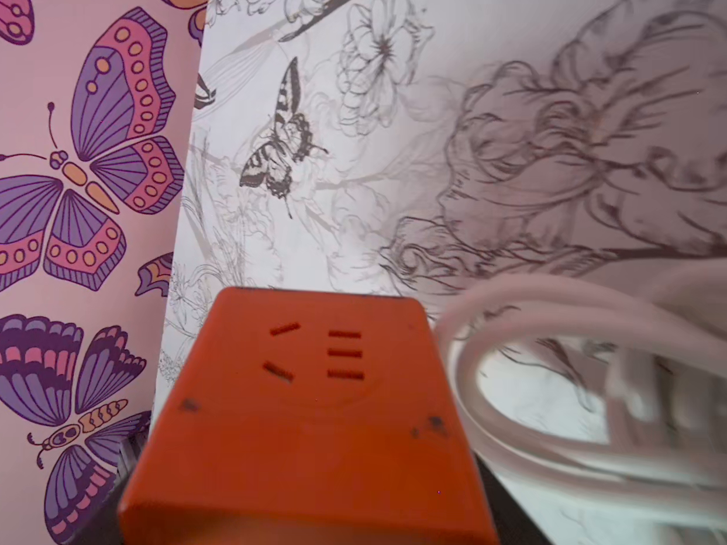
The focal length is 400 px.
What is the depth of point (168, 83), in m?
0.406
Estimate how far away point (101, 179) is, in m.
0.394
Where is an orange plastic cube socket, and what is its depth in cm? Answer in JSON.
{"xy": [305, 482], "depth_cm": 6.4}
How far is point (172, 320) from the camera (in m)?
0.384
